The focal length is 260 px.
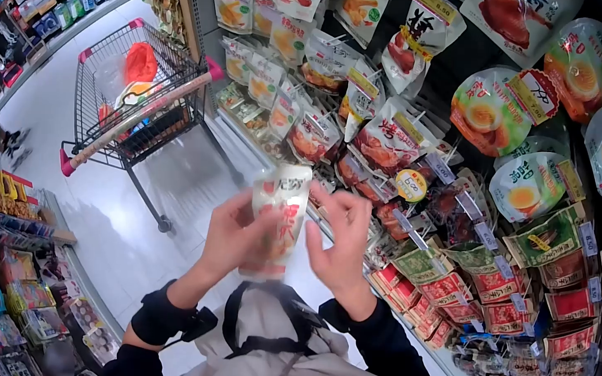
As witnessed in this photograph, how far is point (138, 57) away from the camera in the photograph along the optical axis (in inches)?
36.74

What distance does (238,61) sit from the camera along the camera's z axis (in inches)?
40.53

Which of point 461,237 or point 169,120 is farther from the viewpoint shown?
point 169,120

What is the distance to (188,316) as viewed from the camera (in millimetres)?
298

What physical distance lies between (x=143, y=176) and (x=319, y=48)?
1.24 m

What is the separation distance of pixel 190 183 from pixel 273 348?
118.0 cm

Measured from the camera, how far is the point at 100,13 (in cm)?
124.8

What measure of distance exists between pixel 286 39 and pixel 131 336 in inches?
35.90

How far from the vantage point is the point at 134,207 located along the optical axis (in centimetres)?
128.0

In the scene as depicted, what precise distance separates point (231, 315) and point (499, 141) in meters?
0.67

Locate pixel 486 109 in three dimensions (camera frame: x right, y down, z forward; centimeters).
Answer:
(39.5, -17.0, 41.2)

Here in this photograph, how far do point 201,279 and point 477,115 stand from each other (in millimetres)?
585

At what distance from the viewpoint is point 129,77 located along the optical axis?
94.5 cm

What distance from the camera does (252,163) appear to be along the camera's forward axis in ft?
4.78

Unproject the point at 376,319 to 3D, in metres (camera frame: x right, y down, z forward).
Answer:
(0.110, 0.179, 0.309)

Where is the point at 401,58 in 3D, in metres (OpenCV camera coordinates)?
(0.227, -0.287, 0.480)

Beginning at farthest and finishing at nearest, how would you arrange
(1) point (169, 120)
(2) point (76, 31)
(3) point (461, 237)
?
(2) point (76, 31)
(1) point (169, 120)
(3) point (461, 237)

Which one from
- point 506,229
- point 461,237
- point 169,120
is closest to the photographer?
point 506,229

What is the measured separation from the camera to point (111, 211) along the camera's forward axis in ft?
4.00

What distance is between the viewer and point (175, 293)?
0.26 m

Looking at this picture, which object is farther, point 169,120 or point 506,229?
point 169,120

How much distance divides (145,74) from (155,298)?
1130 mm
